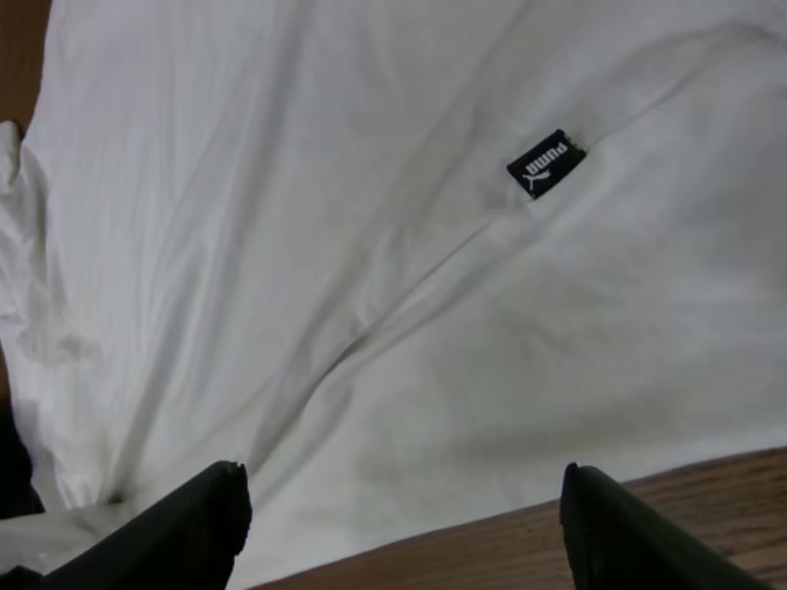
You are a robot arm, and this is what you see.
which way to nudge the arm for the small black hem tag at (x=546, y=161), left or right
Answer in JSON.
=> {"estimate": "right"}
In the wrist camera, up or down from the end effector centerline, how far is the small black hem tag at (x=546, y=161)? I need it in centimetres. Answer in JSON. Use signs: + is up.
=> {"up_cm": 4.6}
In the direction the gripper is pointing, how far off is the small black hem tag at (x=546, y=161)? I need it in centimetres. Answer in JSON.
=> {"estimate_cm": 6.3}
